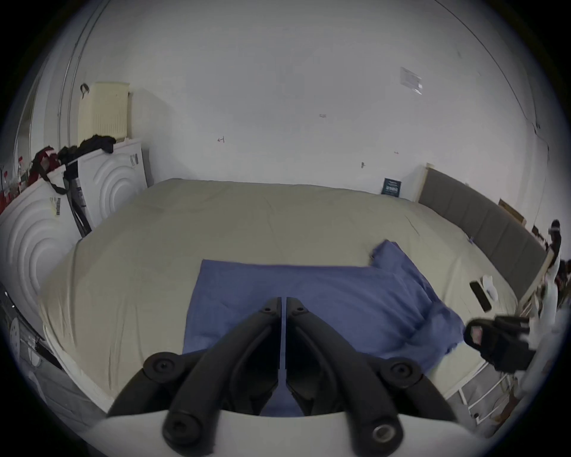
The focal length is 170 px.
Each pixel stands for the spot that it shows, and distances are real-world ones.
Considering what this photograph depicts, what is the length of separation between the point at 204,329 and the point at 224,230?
33.2 cm

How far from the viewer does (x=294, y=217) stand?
0.651m

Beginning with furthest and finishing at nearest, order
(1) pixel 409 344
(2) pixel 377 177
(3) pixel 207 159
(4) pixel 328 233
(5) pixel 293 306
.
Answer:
(2) pixel 377 177 → (3) pixel 207 159 → (4) pixel 328 233 → (1) pixel 409 344 → (5) pixel 293 306

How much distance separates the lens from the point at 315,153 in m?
1.028

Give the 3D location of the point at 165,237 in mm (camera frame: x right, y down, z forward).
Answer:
(-393, 29, 458)

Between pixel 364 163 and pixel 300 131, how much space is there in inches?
19.84

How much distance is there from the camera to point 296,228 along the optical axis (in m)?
0.581

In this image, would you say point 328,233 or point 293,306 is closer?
point 293,306

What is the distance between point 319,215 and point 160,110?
4.281 feet

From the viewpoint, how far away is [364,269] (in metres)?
0.432

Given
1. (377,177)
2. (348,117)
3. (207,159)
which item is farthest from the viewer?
(377,177)

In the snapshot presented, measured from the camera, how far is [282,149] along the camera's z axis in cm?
101.0

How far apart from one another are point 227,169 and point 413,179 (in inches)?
58.14

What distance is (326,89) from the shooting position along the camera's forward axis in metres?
0.799

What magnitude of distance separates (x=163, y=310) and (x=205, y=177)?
1.023 m

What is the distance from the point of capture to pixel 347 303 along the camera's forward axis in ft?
1.103

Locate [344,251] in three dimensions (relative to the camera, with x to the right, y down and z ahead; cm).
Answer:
(18.1, 6.9, 49.6)

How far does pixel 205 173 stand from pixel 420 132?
1670mm

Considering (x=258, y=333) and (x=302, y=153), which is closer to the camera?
(x=258, y=333)

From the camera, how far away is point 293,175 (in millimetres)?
1101

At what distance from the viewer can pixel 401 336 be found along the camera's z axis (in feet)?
0.829

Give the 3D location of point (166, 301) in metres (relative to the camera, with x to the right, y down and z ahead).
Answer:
(-0.259, 0.157, 0.286)
